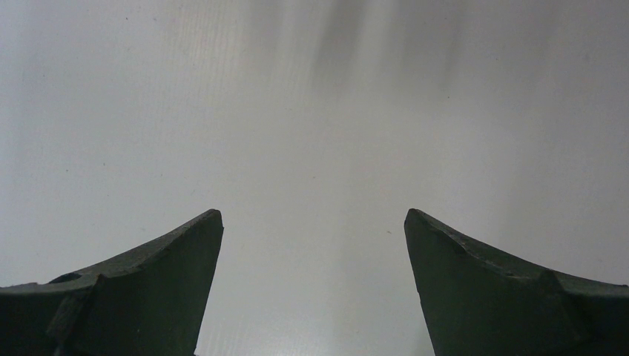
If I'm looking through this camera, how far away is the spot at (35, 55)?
~26.9 cm
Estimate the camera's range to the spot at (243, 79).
~23.8 cm
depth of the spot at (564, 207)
~20.5 cm
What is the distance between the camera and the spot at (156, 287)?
~8.7 cm
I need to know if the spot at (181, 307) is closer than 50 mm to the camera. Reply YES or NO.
NO
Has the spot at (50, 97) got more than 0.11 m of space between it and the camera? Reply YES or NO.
YES
